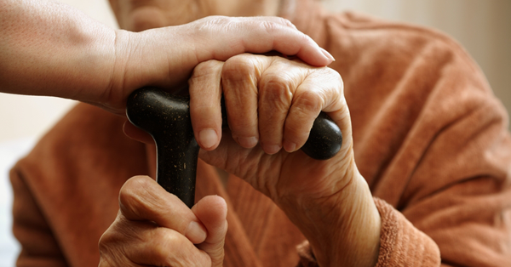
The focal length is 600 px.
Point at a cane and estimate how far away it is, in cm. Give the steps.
Pixel: (184, 144)
Opposite edges: (128, 118), (339, 149)
Apparent size = √((339 - 128)² + (149 - 118)²) = 213 px
Real size ≈ 12.5 cm
Distance from the camera = focal length · real size / apparent size = 600 · 12.5 / 213 = 35.2 cm
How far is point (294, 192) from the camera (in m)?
0.407
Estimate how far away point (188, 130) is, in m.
0.350
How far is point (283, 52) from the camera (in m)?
0.379
